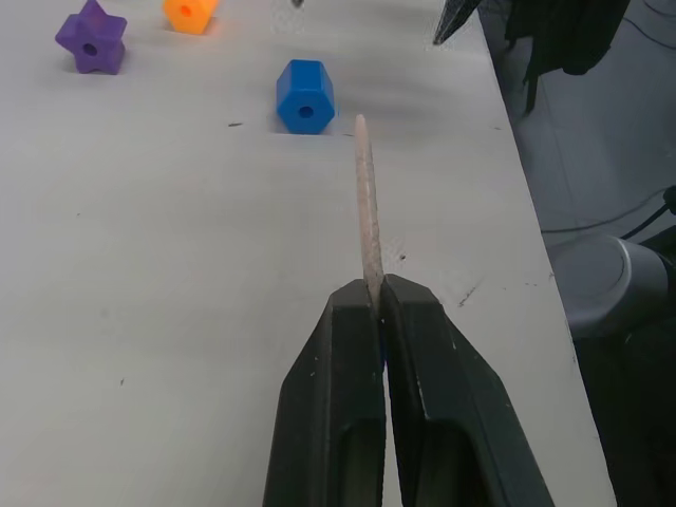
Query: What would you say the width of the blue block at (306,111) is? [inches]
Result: 1.2 in
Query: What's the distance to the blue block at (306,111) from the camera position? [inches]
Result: 8.9 in
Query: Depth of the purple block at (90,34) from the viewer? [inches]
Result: 9.0 in
